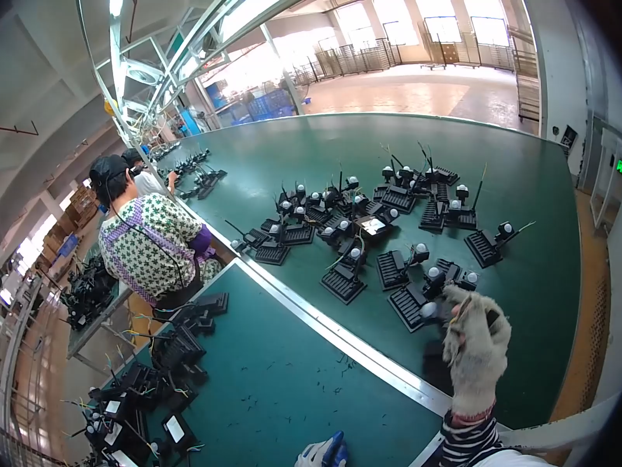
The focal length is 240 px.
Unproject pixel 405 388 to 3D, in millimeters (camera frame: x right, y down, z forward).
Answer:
(187, 290, 358)

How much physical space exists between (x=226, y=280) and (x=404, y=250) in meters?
0.55

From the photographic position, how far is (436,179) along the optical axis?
73.4 centimetres

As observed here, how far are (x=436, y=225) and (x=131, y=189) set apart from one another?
105.0 cm

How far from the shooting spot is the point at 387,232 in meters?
0.70

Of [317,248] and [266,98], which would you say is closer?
[317,248]

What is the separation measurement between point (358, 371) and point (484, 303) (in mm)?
313

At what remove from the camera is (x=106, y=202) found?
64.4 cm

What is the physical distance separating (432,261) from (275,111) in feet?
16.52

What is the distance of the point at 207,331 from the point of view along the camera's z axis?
0.60 metres

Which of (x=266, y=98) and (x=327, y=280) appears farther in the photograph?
(x=266, y=98)

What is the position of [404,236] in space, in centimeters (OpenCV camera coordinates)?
(27.2, 0.9, 65.9)

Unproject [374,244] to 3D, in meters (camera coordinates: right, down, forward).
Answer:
(0.186, 0.031, 0.683)

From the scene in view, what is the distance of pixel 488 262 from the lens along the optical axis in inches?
18.78

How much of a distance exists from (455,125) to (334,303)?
1116mm

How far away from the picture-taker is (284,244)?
0.76 meters

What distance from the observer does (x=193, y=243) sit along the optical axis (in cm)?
83.7

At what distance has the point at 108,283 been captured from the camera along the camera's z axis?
973 mm

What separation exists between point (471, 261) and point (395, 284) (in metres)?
0.22

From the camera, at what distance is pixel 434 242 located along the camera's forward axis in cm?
60.5
